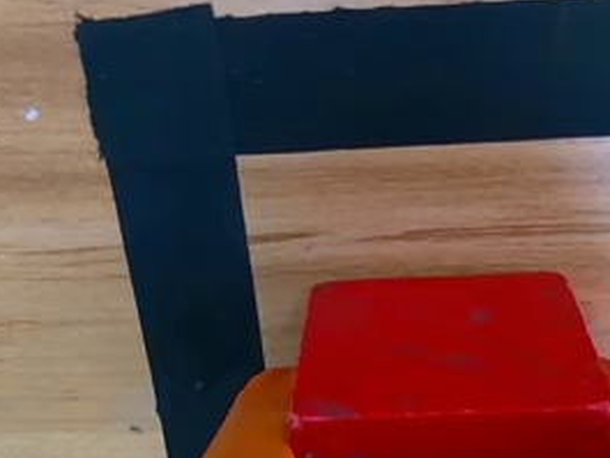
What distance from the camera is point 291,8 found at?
13.2cm

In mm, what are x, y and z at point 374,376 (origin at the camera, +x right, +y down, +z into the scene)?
(9, 19, 115)

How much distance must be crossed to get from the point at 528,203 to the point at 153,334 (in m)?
0.065

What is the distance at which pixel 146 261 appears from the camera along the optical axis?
0.149 meters

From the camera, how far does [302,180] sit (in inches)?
5.55

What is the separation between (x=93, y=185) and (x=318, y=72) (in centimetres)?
4.0

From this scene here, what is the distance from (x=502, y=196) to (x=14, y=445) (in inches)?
3.86

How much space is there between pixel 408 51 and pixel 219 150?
0.104ft

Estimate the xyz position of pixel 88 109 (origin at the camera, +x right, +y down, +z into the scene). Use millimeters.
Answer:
(-32, -17, 141)

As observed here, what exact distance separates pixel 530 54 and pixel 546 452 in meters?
0.057

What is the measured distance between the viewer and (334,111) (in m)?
0.137

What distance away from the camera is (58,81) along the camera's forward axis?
0.140 metres

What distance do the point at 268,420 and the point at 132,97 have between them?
0.174 ft

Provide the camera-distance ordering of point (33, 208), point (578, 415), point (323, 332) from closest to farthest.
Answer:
point (578, 415), point (323, 332), point (33, 208)

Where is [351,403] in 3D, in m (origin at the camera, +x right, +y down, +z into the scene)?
(0.006, 0.022, 0.110)

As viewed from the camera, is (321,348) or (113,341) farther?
(113,341)

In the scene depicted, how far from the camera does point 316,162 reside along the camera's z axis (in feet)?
0.458

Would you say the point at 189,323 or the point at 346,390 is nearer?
the point at 346,390

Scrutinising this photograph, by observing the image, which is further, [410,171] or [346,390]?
[410,171]

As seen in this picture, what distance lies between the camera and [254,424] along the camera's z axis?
4.62 inches

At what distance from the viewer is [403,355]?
0.119m

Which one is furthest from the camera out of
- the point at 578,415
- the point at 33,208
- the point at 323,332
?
the point at 33,208

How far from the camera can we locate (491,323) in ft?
0.410
